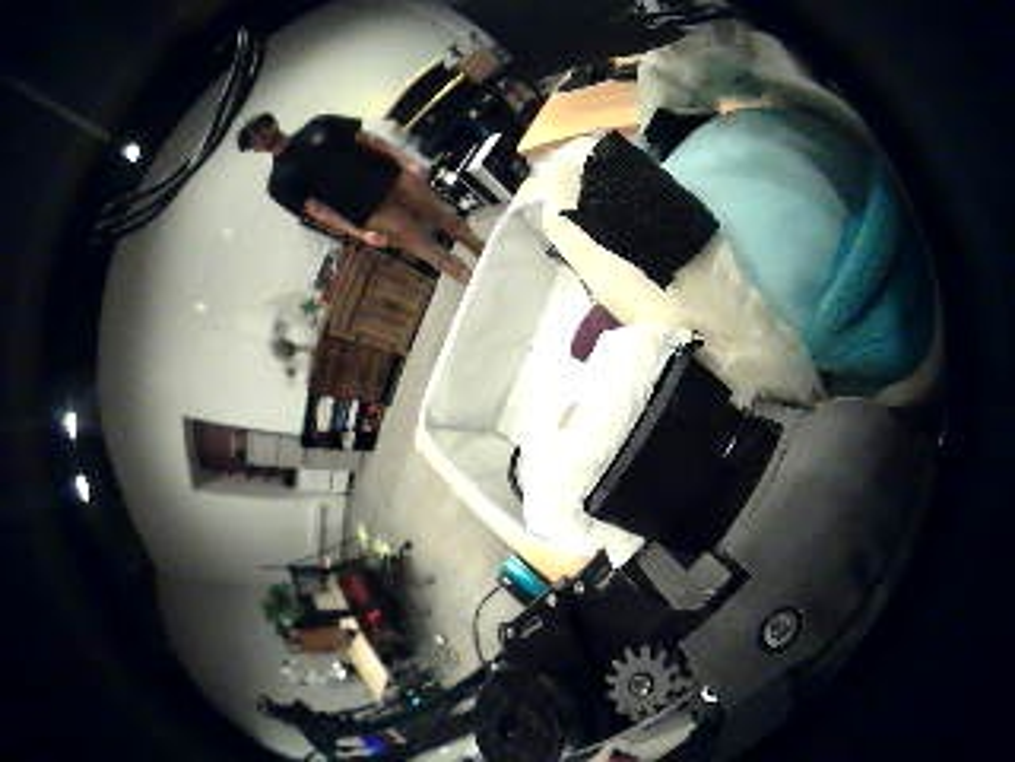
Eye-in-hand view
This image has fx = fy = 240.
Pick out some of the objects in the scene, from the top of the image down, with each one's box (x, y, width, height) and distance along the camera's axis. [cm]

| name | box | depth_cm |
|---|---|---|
| wooden dresser | [304, 244, 134, 204] | 186.3 |
| maroon object | [571, 305, 51, 57] | 26.4 |

